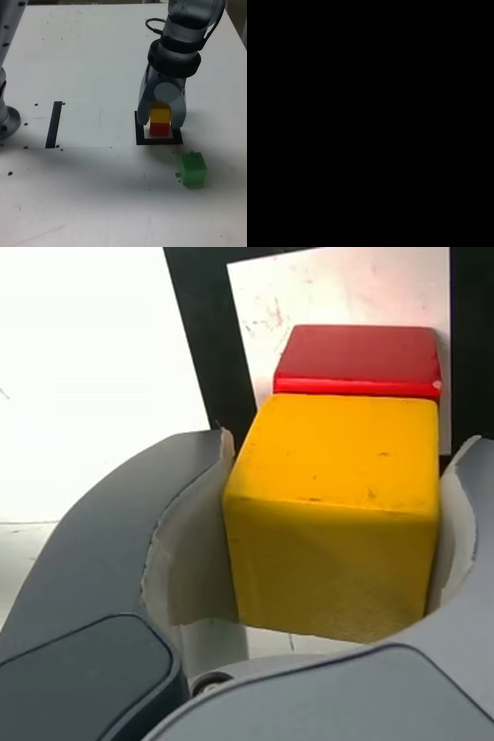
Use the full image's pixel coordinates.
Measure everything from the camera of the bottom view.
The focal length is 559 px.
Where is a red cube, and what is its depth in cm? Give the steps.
Location: (359, 360)
Endpoints: (280, 357), (440, 364)
Size in pixels = sqrt((440 - 280)^2 + (364 - 357)^2) = 160 px
Real size: about 4.0 cm
Depth = focal length * real size / size in pixels = 559 * 4.0 / 160 = 14.0 cm
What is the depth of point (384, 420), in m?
0.122
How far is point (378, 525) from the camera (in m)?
0.101
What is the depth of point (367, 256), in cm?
15.3
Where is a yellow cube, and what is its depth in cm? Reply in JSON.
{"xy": [335, 513], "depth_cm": 10.3}
